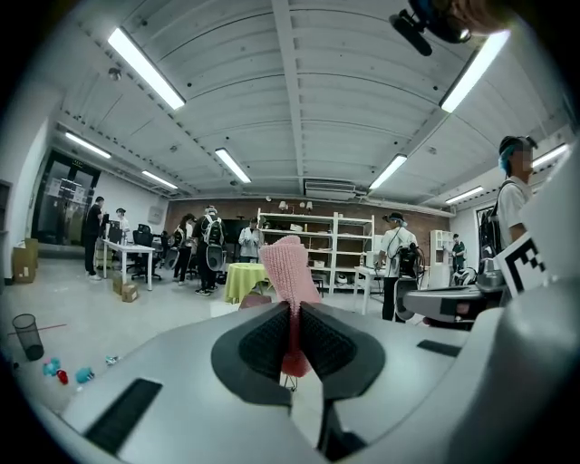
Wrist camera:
**Question:** Estimate depth: the spot at pixel x=395, y=274.
A: 41 centimetres B: 131 centimetres C: 73 centimetres D: 23 centimetres
**Answer:** B: 131 centimetres

**Question:** Is the spot at pixel x=297, y=140 in excess of 300 centimetres from the lens?
A: Yes B: No
**Answer:** B: No

**Question:** If I drew a straight line from the spot at pixel x=201, y=176 to the spot at pixel x=297, y=140, how long would it be?
A: 316 centimetres B: 213 centimetres C: 97 centimetres D: 143 centimetres
**Answer:** A: 316 centimetres

**Question:** Camera-wise, the spot at pixel x=338, y=144 or the spot at pixel x=201, y=176, which is closer?
A: the spot at pixel x=338, y=144 B: the spot at pixel x=201, y=176
**Answer:** A: the spot at pixel x=338, y=144

**Question:** Check if the spot at pixel x=287, y=146 is closer to camera than the spot at pixel x=335, y=170.
A: Yes B: No
**Answer:** A: Yes

